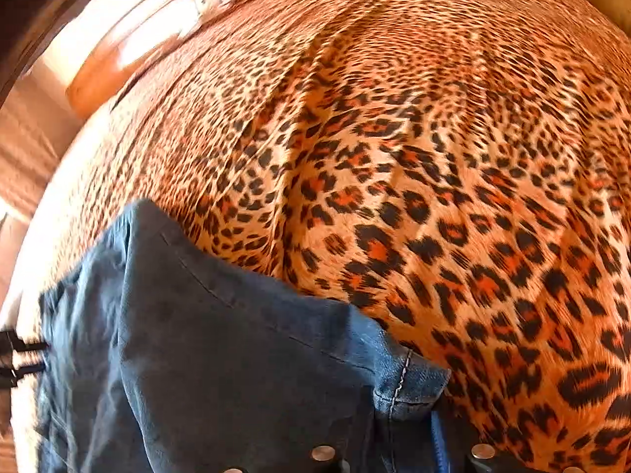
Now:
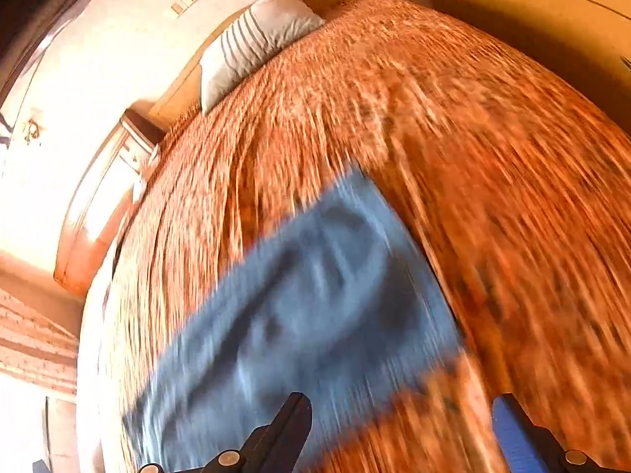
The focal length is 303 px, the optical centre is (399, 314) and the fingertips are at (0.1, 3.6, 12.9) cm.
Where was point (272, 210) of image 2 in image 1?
[366, 105]
